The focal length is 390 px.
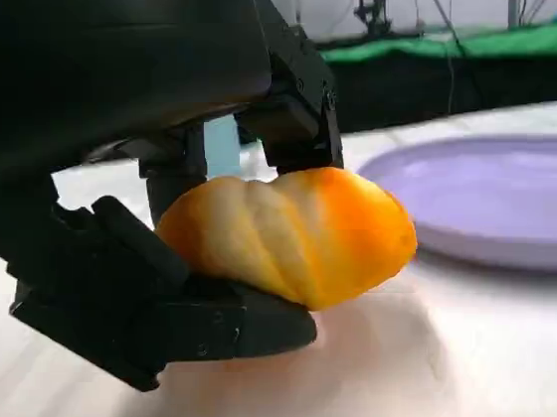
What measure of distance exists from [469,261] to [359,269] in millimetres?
111

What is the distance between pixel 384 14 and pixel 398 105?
0.650m

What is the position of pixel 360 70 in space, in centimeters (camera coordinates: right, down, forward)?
(17.3, -29.3, 82.1)

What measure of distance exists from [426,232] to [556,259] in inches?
2.14

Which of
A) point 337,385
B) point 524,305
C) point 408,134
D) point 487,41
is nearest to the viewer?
point 337,385

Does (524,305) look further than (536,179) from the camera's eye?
No

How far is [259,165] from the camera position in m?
0.465

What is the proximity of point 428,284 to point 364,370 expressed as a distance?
6.7cm

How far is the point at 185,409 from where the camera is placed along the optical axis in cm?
14.3

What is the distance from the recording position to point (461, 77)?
32.48 inches

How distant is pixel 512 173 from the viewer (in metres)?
0.298

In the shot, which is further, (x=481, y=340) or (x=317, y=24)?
(x=317, y=24)

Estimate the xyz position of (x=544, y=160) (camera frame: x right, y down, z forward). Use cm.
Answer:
(20.7, -3.8, 30.2)

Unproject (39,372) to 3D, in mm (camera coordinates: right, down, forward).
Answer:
(-105, 73, 171)

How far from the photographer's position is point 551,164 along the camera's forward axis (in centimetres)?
29.7

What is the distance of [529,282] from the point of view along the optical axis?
0.186 metres

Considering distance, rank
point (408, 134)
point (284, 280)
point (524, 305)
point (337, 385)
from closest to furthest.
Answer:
point (284, 280) → point (337, 385) → point (524, 305) → point (408, 134)

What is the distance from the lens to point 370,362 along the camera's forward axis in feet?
0.501

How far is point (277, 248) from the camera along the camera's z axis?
112 millimetres

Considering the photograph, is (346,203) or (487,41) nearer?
(346,203)

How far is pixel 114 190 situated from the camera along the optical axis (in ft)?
1.447

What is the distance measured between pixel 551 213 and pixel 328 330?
16.7cm

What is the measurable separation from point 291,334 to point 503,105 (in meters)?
0.925
